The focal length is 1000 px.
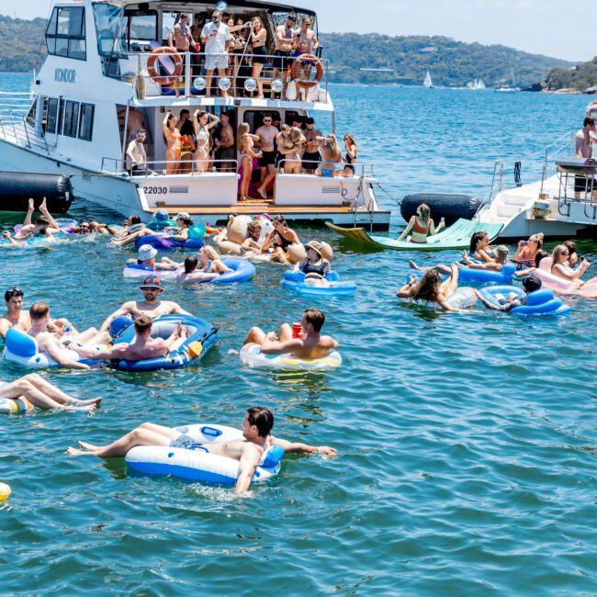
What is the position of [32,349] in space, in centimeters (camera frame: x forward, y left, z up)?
(1305, 348, -67)

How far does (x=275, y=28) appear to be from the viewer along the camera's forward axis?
2536 centimetres

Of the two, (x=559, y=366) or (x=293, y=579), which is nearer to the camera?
(x=293, y=579)

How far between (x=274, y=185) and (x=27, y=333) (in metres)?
11.3

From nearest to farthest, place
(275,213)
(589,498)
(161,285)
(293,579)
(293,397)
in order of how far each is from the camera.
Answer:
(293,579)
(589,498)
(293,397)
(161,285)
(275,213)

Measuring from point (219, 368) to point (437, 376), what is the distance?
303 centimetres

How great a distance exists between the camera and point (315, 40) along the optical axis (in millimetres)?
24422

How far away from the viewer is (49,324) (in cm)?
1384

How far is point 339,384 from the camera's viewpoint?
43.4ft

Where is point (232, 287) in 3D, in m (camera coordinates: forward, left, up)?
(18.27, 1.20, 0.21)

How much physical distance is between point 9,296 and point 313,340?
420cm

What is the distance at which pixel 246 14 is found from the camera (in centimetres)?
2505

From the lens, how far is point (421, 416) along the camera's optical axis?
40.0 ft

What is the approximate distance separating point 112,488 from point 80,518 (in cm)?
66

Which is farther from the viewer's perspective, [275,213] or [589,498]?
[275,213]

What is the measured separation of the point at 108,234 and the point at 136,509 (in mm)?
13128

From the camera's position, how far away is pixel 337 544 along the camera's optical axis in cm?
897

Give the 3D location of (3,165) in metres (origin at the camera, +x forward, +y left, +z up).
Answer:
(28.78, 8.53, 3.83)

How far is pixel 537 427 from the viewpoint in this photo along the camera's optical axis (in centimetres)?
1195

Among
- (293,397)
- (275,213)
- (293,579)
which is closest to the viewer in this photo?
(293,579)

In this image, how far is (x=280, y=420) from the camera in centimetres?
1172

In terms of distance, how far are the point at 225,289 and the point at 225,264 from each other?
1.14 metres

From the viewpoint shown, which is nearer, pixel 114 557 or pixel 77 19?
pixel 114 557
